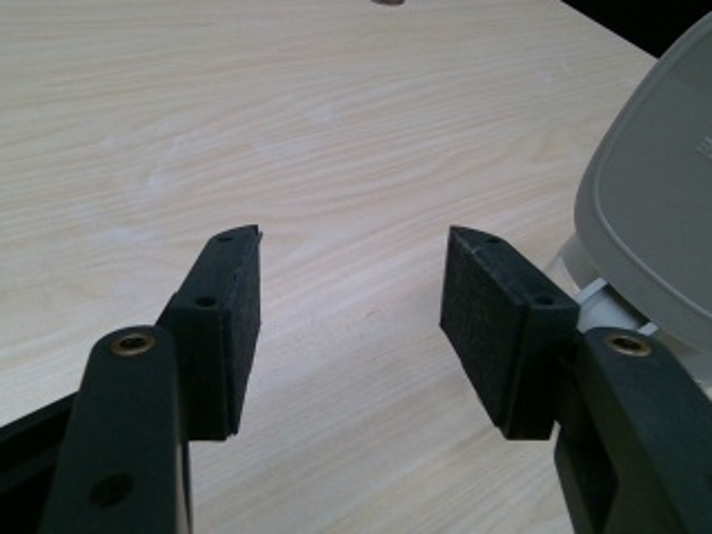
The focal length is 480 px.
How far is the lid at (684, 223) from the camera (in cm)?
13.0
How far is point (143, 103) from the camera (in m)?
0.325
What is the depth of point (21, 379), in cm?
19.7
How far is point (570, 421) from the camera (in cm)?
7.7
